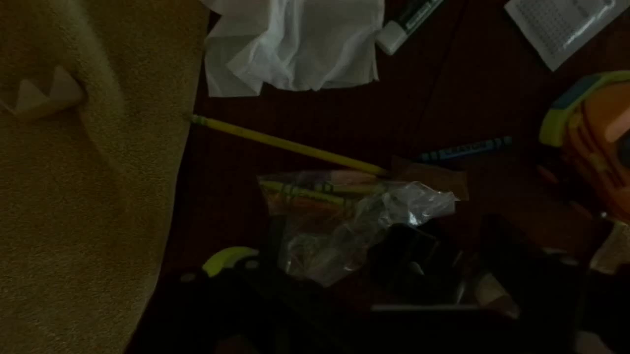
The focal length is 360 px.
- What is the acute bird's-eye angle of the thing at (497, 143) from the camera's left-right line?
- 11 deg
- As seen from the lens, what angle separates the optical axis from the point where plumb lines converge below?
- 14 deg
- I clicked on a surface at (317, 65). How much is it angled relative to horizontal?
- 9 deg
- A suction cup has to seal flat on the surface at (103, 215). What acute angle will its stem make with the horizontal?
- 86 deg
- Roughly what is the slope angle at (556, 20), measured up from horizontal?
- 5 deg
